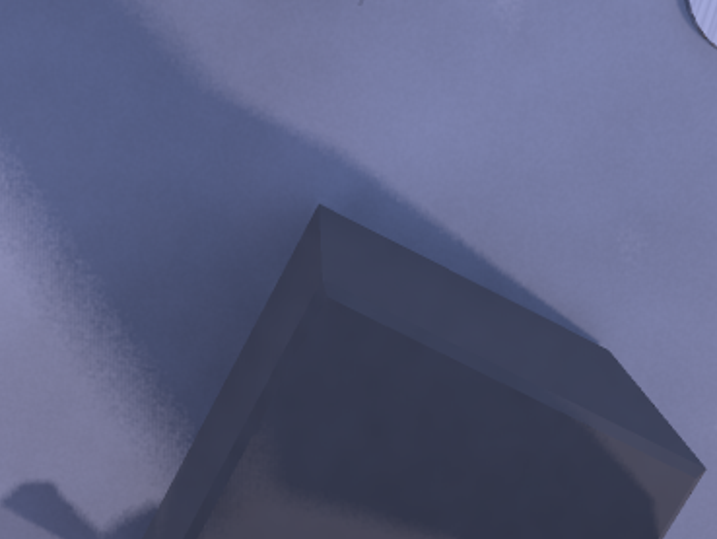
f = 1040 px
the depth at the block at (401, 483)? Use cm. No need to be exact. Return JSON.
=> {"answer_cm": 13}
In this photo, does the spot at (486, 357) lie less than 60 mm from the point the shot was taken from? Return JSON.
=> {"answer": false}
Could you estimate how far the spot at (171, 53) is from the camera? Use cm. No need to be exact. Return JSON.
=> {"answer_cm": 16}
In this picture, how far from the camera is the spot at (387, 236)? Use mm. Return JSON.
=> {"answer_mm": 172}
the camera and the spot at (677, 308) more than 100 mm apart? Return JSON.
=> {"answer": true}
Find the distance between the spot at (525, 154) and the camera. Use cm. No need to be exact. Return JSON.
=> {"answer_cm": 17}
